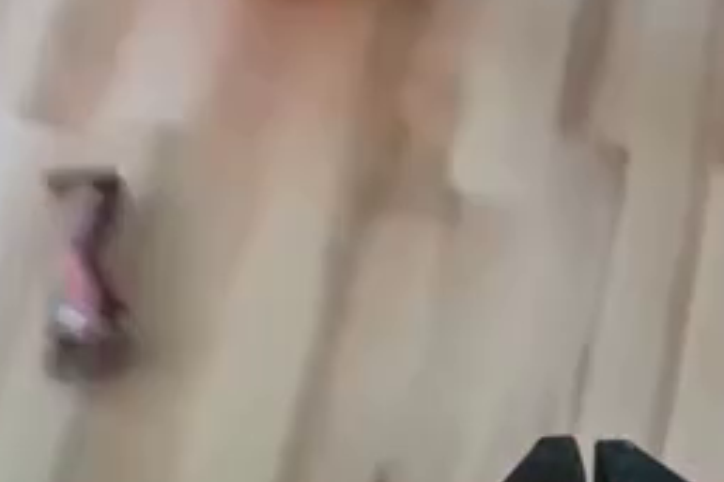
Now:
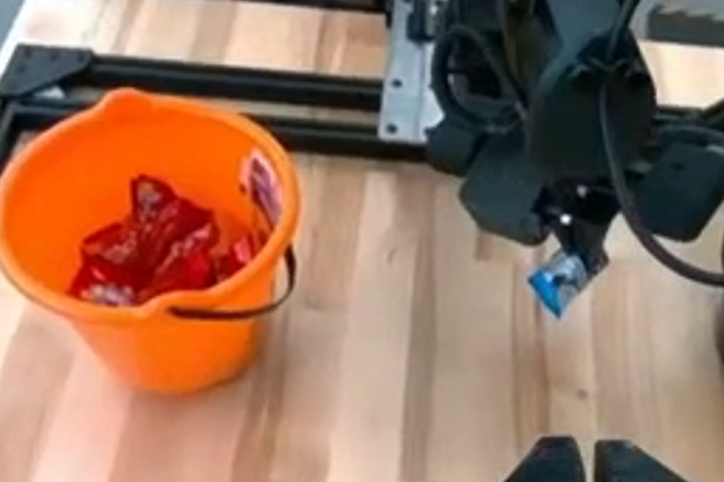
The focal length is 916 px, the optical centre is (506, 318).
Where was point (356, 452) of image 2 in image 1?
[506, 82]
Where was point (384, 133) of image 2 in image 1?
out of view
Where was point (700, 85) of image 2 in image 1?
out of view
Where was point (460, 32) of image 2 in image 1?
out of view
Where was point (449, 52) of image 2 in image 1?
out of view
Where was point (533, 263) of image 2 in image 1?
out of view
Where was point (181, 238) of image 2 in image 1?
out of view
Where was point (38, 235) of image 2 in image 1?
out of view
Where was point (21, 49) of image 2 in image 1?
out of view
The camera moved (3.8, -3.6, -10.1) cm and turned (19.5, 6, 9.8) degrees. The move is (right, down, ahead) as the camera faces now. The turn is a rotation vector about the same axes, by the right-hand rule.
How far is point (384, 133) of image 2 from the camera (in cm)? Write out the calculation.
Match in image 1: out of view, so can't triangulate
Depth by eye ≈ 72.1 cm
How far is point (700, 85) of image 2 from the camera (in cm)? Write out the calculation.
Match in image 1: out of view, so can't triangulate
Depth by eye ≈ 83.0 cm
